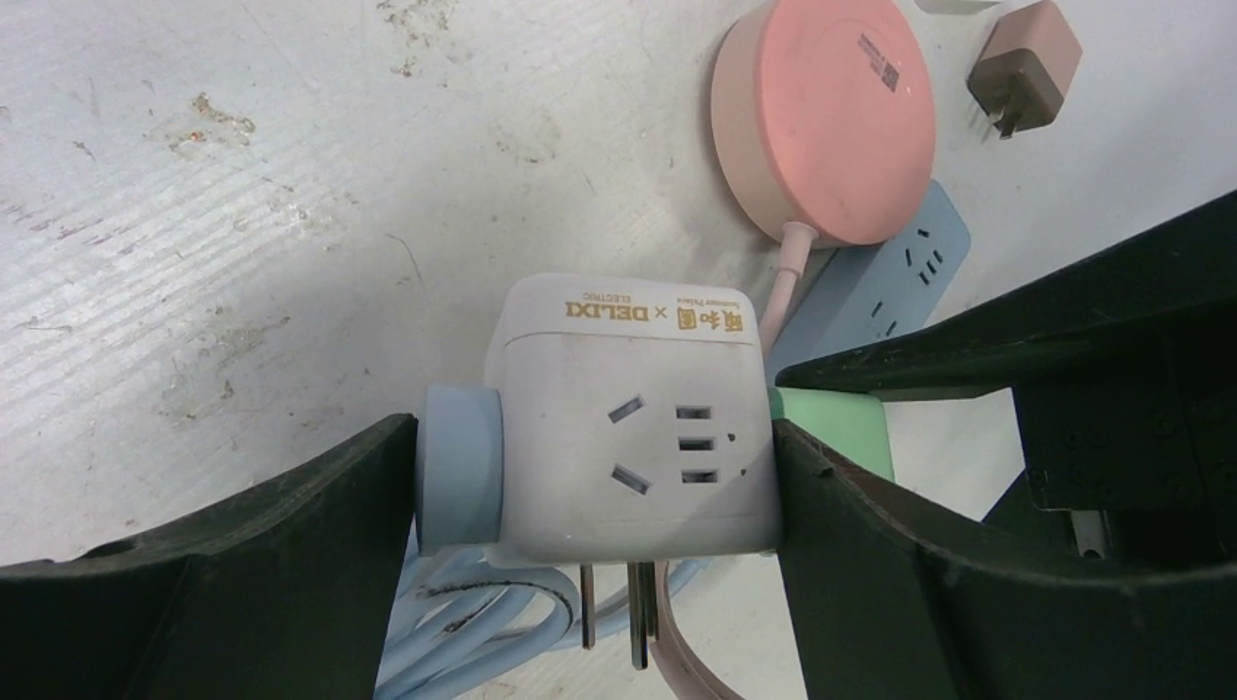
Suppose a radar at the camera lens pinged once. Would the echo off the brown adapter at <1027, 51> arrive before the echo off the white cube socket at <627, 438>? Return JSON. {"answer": "no"}
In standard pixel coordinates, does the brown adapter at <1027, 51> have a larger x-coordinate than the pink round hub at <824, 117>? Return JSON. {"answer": "yes"}
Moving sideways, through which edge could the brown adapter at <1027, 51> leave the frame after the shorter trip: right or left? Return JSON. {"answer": "right"}
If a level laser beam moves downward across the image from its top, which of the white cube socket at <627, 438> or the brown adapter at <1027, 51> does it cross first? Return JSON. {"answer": "the brown adapter"}
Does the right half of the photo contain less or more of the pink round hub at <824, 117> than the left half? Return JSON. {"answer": "more"}
